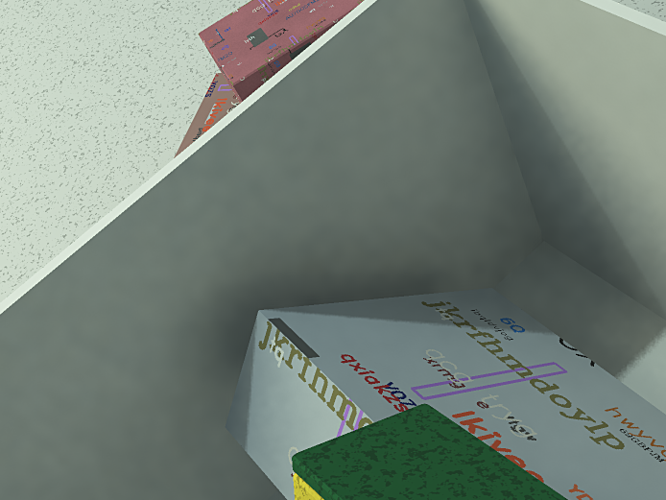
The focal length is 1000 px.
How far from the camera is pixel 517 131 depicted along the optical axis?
514 mm

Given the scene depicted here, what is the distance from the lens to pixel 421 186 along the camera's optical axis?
50.5cm

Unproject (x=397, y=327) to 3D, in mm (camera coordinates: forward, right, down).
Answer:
(458, 30, 36)

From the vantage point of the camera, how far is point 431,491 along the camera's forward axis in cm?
30.2

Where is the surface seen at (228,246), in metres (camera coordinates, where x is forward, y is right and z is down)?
(0.448, -0.046, -0.002)

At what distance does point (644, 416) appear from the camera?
447 millimetres

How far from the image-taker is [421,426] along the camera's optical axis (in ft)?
1.102

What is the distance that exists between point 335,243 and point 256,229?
5.0 cm

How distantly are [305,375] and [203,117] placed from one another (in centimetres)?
35.2

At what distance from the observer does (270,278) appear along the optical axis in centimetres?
47.3

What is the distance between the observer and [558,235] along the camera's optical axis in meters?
0.569

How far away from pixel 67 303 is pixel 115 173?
0.390m

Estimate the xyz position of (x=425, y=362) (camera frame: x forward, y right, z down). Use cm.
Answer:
(43.5, 4.0, 4.9)

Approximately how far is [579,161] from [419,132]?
78 millimetres

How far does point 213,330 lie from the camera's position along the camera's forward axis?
468 millimetres

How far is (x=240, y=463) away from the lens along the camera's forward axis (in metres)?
0.526

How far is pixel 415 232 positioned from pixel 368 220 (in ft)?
0.118

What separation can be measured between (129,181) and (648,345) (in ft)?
1.377
